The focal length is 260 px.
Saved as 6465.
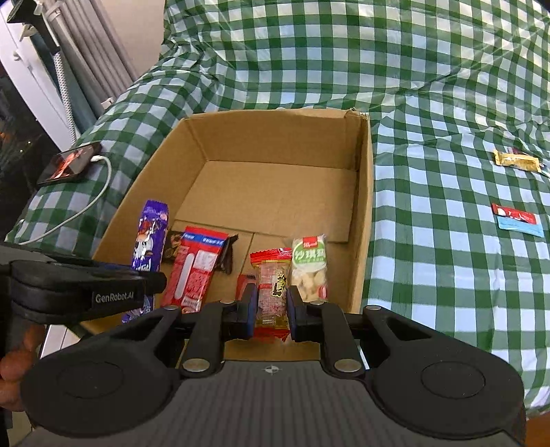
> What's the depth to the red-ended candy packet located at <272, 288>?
143 mm
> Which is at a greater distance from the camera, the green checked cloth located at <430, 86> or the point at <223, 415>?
the green checked cloth located at <430, 86>
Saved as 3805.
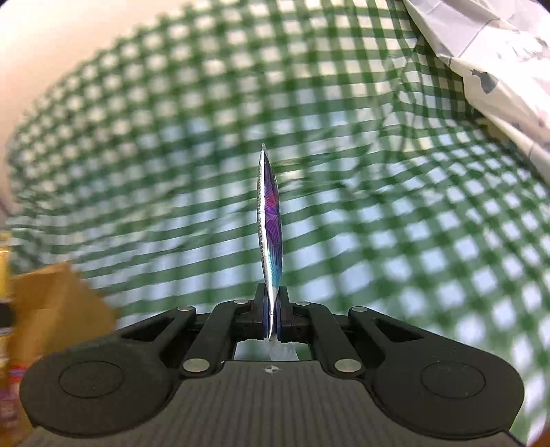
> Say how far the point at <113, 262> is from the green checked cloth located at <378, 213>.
515 mm
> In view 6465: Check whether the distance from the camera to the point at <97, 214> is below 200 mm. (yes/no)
no
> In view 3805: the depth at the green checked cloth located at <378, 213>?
377 mm
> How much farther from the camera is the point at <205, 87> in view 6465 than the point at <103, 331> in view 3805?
207 mm
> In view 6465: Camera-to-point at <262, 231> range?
342 mm
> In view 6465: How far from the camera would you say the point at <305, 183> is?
373 mm
